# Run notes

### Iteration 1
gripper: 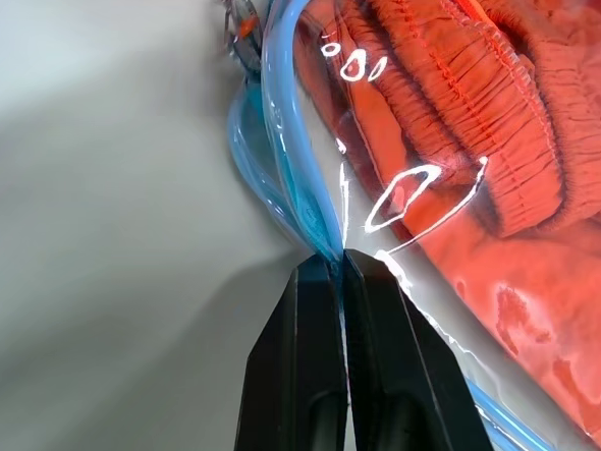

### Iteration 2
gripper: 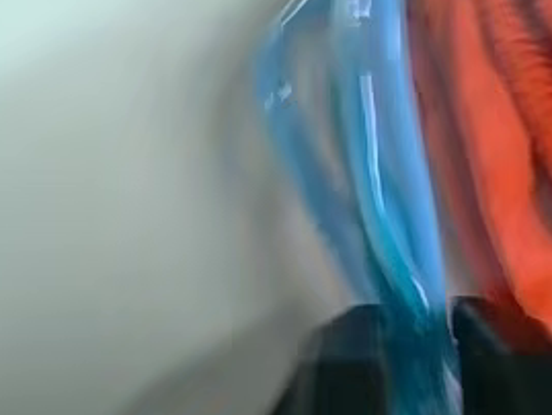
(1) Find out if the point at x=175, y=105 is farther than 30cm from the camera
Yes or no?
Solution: no
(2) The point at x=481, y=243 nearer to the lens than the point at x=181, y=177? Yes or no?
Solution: yes
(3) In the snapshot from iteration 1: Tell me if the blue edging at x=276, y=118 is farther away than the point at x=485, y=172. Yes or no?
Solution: no
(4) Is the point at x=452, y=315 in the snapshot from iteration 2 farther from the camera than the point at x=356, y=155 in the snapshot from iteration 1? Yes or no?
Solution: no
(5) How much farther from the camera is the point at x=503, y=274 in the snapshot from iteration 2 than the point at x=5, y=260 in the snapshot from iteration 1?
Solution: 2.9cm
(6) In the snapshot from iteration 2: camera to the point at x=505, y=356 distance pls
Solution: around 7.7cm
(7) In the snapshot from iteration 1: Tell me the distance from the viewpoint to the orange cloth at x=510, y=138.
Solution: around 10.9cm
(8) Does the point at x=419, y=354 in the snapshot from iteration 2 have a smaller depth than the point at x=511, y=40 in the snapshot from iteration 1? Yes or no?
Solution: yes
